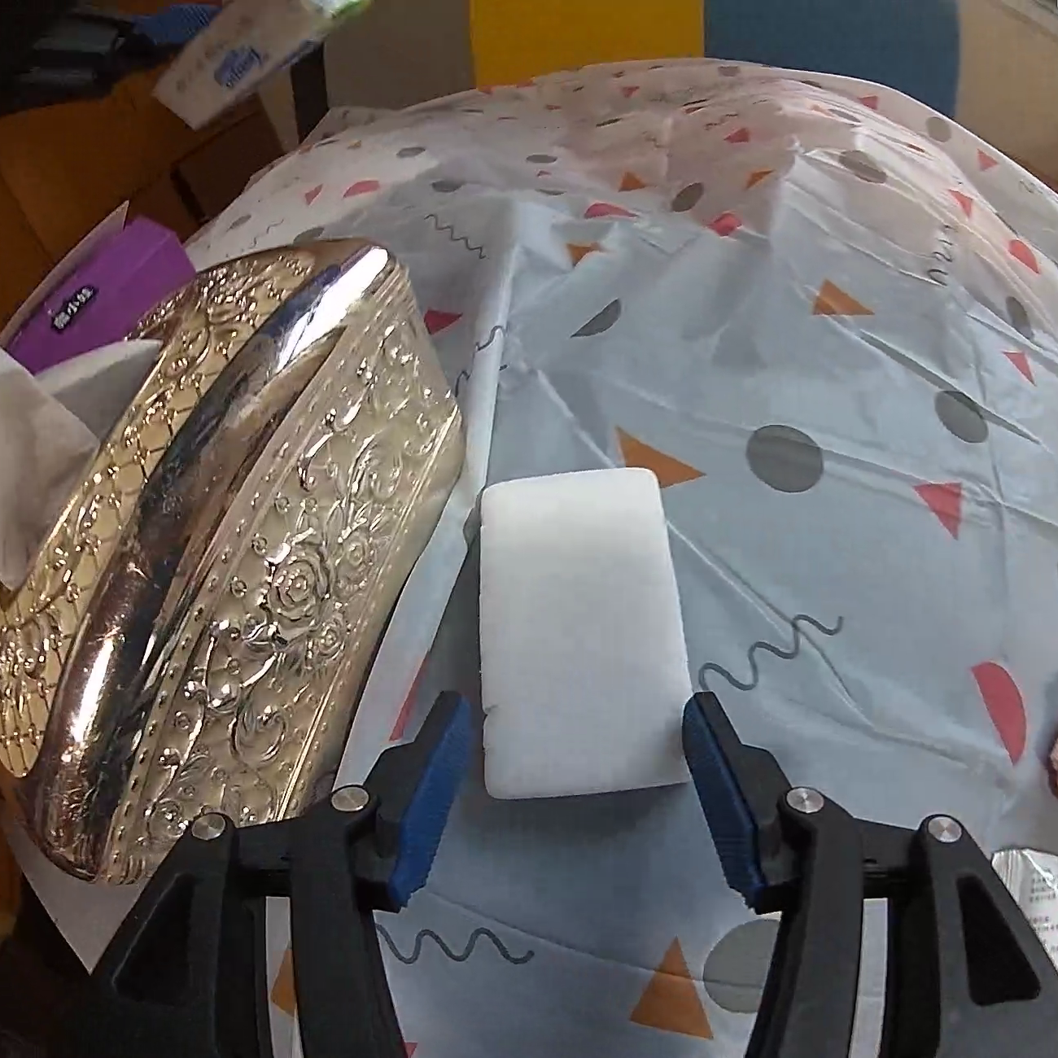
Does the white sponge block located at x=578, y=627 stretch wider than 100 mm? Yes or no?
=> no
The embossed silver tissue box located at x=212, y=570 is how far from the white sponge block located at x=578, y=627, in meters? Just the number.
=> 0.092
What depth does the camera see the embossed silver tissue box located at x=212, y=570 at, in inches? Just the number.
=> 3.1
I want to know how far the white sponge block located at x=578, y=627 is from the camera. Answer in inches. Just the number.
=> 5.3
